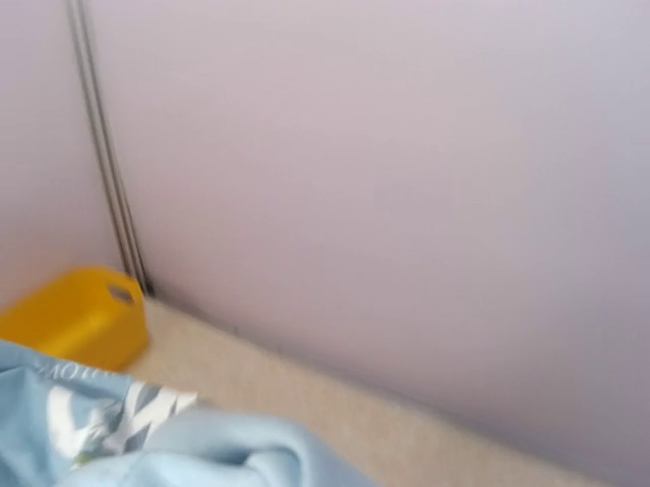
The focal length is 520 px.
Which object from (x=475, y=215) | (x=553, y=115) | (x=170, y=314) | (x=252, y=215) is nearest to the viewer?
(x=553, y=115)

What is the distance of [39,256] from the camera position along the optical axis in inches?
36.26

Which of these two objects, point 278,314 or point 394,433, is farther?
point 278,314

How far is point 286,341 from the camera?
93.9cm

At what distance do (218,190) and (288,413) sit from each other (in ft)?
1.26

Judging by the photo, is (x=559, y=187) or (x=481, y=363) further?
(x=481, y=363)

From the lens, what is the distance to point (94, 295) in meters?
1.01

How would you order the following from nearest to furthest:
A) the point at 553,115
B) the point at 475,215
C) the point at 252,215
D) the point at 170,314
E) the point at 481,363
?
the point at 553,115
the point at 475,215
the point at 481,363
the point at 252,215
the point at 170,314

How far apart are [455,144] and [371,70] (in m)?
0.14

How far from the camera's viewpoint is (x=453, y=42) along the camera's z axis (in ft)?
1.79

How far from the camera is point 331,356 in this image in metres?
0.89

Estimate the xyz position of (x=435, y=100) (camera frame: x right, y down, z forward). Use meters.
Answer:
(0.135, -0.168, 0.590)

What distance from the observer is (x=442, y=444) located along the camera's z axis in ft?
2.41

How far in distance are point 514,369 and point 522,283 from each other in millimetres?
144

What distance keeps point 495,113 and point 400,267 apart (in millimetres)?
261

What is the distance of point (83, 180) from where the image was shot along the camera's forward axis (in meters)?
0.97

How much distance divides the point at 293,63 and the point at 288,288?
1.234ft

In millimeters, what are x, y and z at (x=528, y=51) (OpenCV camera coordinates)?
(220, -203, 505)

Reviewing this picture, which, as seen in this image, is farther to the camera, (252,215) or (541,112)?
(252,215)

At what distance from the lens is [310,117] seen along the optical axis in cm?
69.4

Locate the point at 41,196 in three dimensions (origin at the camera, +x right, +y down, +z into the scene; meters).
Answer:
(-0.521, -0.089, 0.895)

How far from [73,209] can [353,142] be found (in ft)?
2.01

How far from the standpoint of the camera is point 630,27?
0.44m
